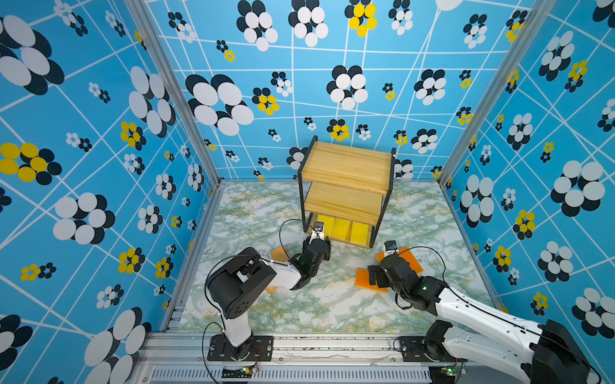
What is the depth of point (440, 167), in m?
1.198
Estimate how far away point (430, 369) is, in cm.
72.2
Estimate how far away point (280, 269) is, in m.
0.587
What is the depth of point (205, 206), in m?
1.177
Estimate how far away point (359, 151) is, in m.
0.844
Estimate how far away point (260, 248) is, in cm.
98.6
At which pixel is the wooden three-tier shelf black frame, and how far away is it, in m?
(337, 181), 0.752 m
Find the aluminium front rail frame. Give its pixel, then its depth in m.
(296, 360), 0.738 m
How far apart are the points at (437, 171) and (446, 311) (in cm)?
85.9
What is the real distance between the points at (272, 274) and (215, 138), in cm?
81.2
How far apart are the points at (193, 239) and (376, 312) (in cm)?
83.0
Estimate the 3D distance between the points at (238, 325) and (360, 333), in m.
0.424
